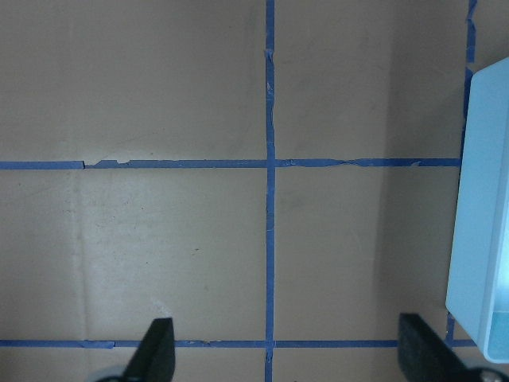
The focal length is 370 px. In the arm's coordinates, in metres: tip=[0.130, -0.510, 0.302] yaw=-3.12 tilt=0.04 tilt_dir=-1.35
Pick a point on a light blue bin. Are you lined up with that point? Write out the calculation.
Light blue bin: at (478, 292)
Spot straight below the gripper: (268, 219)
Gap right in the picture ≈ 0.223 m
Gap up in the picture ≈ -0.074 m
Picture right, in the arm's axes = (cos(yaw), sin(yaw)) = (cos(-3.12), sin(-3.12)) = (-1.000, -0.022)
Picture up, in the arm's axes = (-sin(yaw), cos(yaw)) = (0.022, -1.000)
Move = gap right * picture right + gap up * picture up = 0.223 * (-1.000, -0.022) + (-0.074) * (0.022, -1.000) = (-0.225, 0.069) m
Target = tip + move = (0.130, -0.510) + (-0.225, 0.069) = (-0.095, -0.441) m
Distance to move = sqrt((-0.225)^2 + 0.069^2) = 0.235 m
Lined up (within 0.02 m)? 0.235 >= 0.02, so no
